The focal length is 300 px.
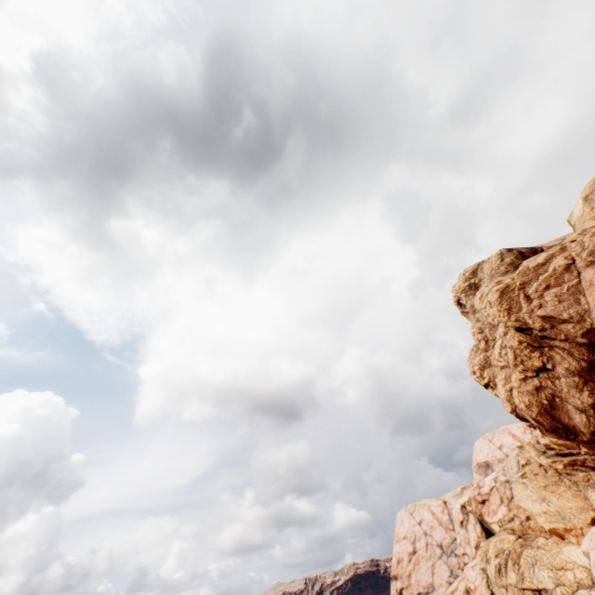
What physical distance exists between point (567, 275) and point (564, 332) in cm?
368

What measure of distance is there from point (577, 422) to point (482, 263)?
812 inches

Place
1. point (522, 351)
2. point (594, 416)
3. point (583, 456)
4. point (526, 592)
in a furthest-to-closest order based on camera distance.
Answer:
point (526, 592), point (583, 456), point (522, 351), point (594, 416)

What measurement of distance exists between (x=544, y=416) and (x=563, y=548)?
60784 mm

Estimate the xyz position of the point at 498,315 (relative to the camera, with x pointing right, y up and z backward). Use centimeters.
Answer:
(1468, -132, -2170)

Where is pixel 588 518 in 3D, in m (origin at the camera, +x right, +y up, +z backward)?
(48.86, -37.02, -49.88)

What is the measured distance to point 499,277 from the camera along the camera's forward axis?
31.6 m

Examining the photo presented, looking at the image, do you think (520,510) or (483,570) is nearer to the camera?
(483,570)

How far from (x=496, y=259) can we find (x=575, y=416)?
62.5 feet

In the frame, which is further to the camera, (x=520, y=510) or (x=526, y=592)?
(x=520, y=510)

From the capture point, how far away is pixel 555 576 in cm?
5184

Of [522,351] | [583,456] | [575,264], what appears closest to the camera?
[575,264]

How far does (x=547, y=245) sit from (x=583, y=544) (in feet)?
167

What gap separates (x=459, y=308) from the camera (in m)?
35.3

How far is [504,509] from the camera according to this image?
74.2 metres

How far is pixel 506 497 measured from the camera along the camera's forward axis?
7506cm

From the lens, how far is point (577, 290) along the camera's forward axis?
1802cm

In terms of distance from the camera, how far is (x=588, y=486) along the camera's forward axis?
4884 centimetres

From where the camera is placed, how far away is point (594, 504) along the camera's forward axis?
4903 cm

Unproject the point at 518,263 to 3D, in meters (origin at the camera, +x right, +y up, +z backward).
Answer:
(23.01, 3.54, -31.00)

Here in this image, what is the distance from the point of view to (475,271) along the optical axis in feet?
114

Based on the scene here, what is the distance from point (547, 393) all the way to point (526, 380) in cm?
127

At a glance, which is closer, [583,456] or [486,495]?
[583,456]
